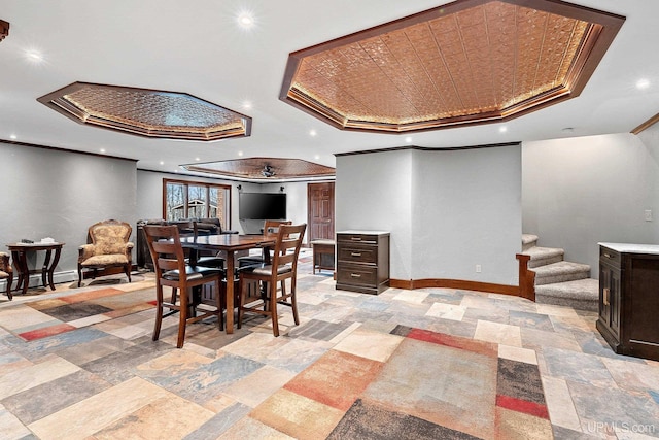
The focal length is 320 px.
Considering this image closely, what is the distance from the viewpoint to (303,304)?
4.12 m

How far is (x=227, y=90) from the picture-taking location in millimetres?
2818

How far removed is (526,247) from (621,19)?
376cm

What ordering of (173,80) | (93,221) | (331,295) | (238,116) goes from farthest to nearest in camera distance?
(93,221), (331,295), (238,116), (173,80)

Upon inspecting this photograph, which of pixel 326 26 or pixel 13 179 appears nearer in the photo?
pixel 326 26

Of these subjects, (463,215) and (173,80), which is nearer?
(173,80)

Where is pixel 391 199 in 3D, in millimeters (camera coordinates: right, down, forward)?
(1007, -333, 5121)

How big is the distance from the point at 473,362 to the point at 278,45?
274cm

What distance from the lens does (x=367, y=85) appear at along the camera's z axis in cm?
297

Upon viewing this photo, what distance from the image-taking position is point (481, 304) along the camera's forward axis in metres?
4.20

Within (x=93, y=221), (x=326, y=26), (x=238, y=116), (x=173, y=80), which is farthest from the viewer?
(x=93, y=221)

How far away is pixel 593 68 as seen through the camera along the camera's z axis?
2260mm

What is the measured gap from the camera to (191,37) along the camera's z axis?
195 cm

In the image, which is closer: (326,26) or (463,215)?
(326,26)

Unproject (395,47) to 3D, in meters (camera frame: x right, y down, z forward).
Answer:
(0.47, -1.22, 2.25)

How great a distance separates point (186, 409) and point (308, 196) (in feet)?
28.9

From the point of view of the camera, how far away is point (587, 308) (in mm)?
3975

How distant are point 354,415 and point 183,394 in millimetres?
1105

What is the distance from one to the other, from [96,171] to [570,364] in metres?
7.27

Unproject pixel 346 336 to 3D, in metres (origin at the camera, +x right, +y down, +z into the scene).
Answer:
(0.16, 1.12, 3.04)

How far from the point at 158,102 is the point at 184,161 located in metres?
3.36

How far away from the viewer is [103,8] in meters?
1.68

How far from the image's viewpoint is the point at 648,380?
228cm
